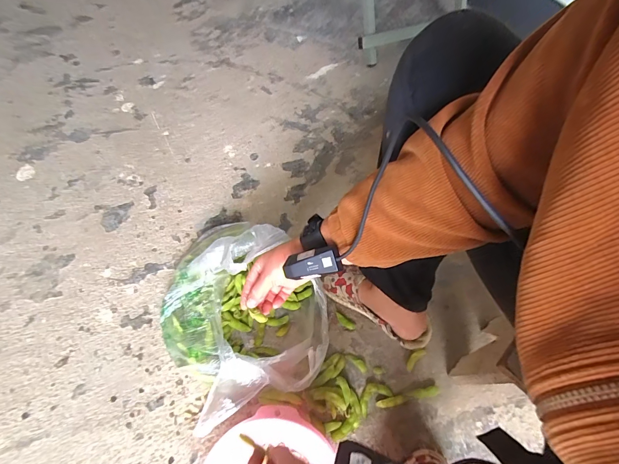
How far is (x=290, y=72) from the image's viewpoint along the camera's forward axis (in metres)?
0.985

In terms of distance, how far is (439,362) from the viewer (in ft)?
1.953

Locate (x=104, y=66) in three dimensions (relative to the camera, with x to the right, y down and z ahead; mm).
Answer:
(-603, -488, 975)

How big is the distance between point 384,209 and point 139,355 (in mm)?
502

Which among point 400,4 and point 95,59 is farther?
point 400,4

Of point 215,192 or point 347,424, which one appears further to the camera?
point 215,192

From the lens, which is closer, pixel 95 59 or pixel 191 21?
pixel 95 59

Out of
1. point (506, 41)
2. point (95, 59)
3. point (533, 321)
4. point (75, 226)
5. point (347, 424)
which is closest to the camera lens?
point (533, 321)

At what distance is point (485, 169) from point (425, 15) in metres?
1.249

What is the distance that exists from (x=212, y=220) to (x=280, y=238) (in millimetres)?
287

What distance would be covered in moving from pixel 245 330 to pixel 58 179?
572mm

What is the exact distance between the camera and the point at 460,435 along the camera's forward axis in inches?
21.28

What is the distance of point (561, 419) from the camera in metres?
0.174

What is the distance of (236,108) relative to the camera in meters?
0.900

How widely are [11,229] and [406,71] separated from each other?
0.819 m

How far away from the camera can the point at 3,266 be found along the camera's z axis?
0.654 m

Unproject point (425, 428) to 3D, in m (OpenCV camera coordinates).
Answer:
(0.190, 0.323, 0.544)

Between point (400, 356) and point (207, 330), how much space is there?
34.1cm

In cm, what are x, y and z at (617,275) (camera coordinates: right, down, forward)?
(15.4, 2.2, 16.6)

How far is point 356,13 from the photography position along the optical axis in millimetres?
1189

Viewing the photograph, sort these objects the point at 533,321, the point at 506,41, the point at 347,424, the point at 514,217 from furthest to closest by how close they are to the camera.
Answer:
the point at 347,424
the point at 506,41
the point at 514,217
the point at 533,321

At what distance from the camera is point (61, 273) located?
0.649 meters

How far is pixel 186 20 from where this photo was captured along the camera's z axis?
1150mm
